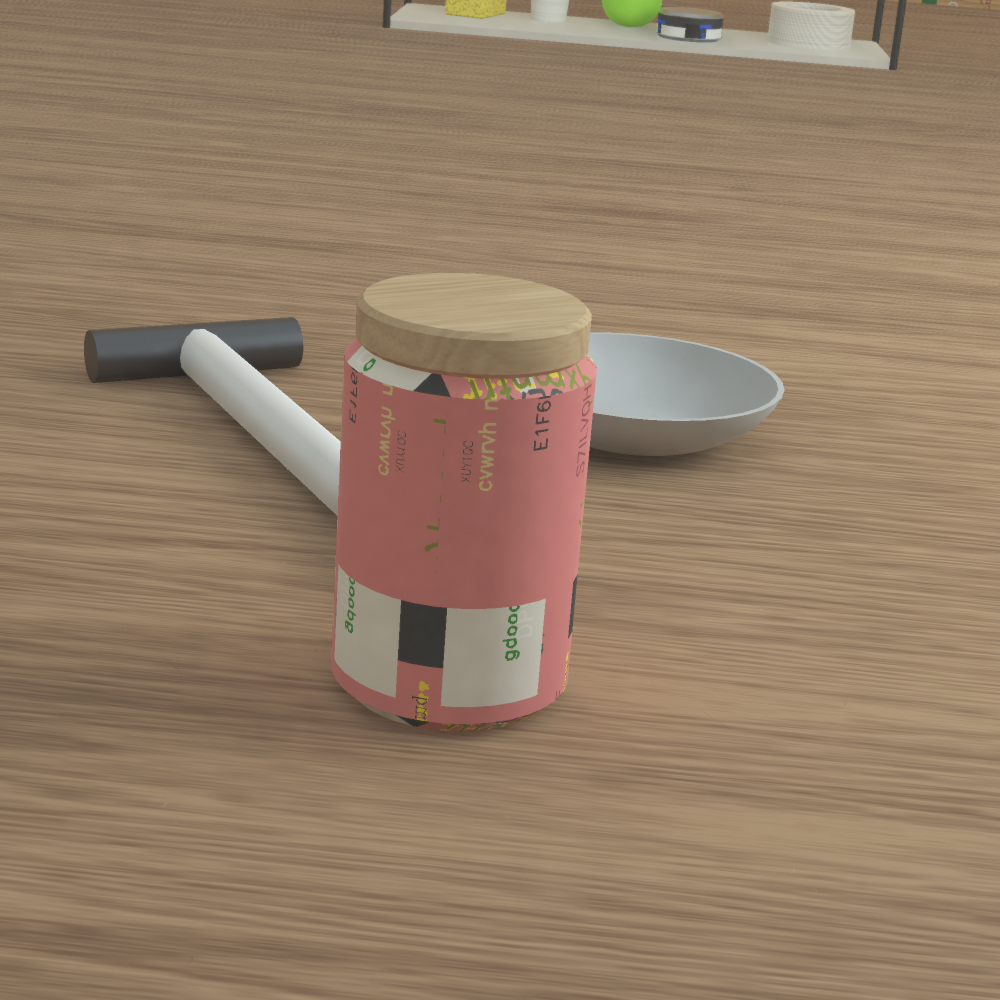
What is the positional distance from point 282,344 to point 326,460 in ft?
0.637

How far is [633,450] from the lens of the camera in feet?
2.857

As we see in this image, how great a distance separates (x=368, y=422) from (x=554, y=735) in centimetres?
12.5

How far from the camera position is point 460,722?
613 mm

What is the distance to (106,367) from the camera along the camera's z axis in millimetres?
928

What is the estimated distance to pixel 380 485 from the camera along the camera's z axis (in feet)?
1.942

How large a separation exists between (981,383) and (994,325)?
13.8 cm

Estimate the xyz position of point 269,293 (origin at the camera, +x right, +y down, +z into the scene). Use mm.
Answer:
(-140, -126, 1123)

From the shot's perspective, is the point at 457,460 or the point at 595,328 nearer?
the point at 457,460

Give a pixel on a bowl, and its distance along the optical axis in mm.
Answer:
[674, 393], 961 mm

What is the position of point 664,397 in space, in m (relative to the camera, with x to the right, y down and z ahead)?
(0.086, -0.053, 0.960)

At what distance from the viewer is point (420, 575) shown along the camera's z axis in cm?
59.5

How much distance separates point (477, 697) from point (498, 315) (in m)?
0.126

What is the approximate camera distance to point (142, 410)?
0.904m

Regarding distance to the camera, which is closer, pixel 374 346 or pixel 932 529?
pixel 374 346

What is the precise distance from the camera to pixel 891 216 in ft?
4.839

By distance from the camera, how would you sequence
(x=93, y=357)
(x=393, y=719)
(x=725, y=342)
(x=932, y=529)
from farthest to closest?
(x=725, y=342), (x=93, y=357), (x=932, y=529), (x=393, y=719)

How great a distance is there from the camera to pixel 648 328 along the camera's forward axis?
111.1 cm
